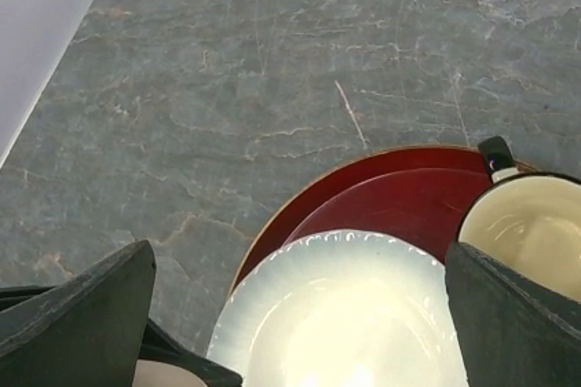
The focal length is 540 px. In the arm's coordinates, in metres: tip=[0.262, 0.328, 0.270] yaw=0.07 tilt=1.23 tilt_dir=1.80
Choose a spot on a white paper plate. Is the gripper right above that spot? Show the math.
White paper plate: pixel (337, 331)
Spot straight below the gripper: (455, 321)
Offset right in the picture ≈ -0.081 m
Offset up in the picture ≈ -0.004 m
Picture right, in the arm's axes = (cos(yaw), sin(yaw)) = (cos(0.07), sin(0.07)) = (0.998, 0.070)
Picture up, in the arm's axes = (-sin(yaw), cos(yaw)) = (-0.070, 0.998)
Move = offset right × picture right + offset up × picture up = -0.081 × (0.998, 0.070) + (-0.004) × (-0.070, 0.998) = (-0.081, -0.010) m
New position = tip + move = (0.262, 0.328) + (-0.081, -0.010) = (0.181, 0.318) m
Distance to move = √((-0.081)² + (-0.010)²) = 0.082 m
Lined up (within 0.02 m)? 0.082 ≥ 0.02, so no
